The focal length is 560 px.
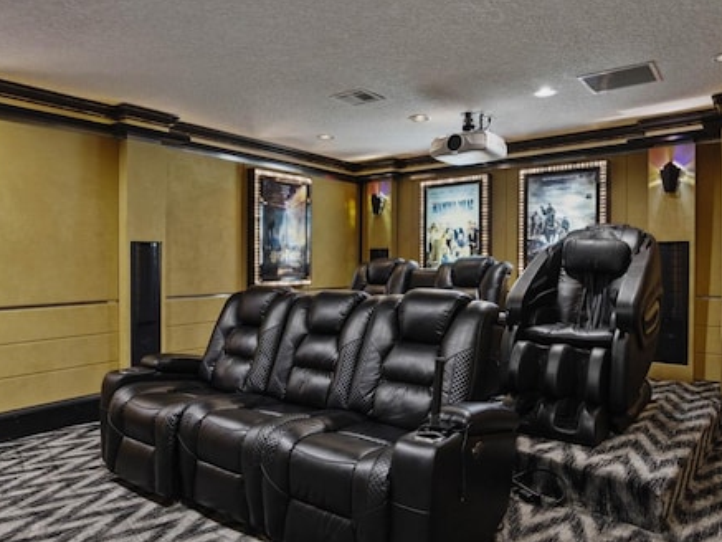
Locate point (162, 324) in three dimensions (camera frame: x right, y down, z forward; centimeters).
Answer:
(-199, 54, 555)

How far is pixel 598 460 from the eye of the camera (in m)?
3.20

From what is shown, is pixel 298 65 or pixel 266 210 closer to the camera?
pixel 298 65

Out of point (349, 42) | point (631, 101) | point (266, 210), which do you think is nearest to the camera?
point (349, 42)

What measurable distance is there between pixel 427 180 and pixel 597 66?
3.69 m

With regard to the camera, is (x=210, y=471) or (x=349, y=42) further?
(x=349, y=42)

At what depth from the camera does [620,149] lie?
19.6 feet

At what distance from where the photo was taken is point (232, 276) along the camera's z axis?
6.39 meters

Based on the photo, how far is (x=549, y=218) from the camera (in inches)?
255

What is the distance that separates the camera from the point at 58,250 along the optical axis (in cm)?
472

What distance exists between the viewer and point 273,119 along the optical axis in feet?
18.1

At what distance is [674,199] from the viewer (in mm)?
5492

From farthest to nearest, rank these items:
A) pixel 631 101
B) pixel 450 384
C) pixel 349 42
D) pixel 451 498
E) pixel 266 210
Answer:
pixel 266 210 → pixel 631 101 → pixel 349 42 → pixel 450 384 → pixel 451 498

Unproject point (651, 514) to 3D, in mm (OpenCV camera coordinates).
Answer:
(1490, 1249, 2893)

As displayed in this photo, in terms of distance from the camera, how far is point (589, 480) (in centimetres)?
311

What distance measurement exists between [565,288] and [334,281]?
405 cm

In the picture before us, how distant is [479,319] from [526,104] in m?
2.87

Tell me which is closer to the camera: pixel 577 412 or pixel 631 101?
pixel 577 412

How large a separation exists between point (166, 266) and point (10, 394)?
1.79 meters

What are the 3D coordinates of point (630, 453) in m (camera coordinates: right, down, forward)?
(1.57, 1.06, 3.28)

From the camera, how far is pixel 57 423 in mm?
4700

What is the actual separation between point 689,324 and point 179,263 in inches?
203

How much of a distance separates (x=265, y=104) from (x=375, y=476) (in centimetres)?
368
